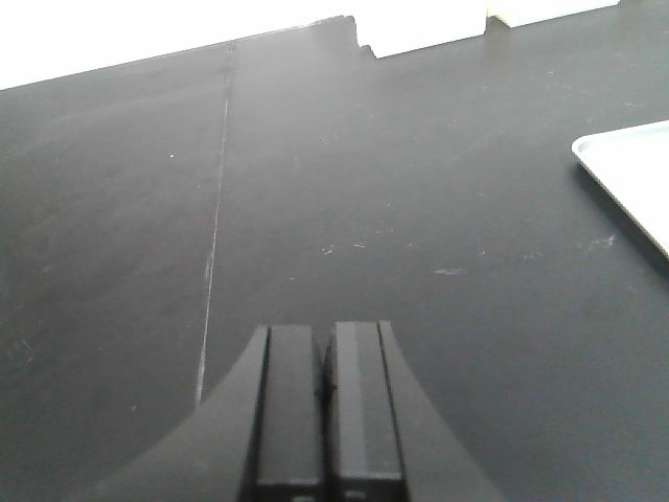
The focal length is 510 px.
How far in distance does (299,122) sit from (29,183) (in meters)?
0.274

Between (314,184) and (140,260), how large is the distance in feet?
0.475

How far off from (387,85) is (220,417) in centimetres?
50.2

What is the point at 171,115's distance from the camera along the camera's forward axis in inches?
23.00

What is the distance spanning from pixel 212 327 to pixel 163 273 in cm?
7.3

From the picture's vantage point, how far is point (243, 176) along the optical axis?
44.7cm

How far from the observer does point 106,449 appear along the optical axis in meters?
0.256

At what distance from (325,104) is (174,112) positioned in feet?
0.602

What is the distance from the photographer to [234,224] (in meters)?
0.391

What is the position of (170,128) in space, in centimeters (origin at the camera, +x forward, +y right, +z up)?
(55.7, -16.7, 10.9)

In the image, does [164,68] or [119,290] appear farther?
[164,68]

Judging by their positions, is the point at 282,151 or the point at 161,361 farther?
the point at 282,151

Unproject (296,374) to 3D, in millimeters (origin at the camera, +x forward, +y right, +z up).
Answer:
(97, -5, -27)

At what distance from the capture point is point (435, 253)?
1.065 feet

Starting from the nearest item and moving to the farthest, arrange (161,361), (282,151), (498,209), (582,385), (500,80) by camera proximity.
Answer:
(582,385), (161,361), (498,209), (282,151), (500,80)

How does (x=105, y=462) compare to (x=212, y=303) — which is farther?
(x=212, y=303)

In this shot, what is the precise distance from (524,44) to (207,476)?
1.943ft

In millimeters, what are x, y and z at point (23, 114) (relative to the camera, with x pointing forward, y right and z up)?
(674, -395, 150)

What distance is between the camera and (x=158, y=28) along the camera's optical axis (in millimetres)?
760

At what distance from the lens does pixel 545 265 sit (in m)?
0.300

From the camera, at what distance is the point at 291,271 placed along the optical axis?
0.337m

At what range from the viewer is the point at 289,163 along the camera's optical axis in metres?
0.449

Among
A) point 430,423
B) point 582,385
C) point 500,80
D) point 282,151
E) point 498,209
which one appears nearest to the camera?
point 430,423
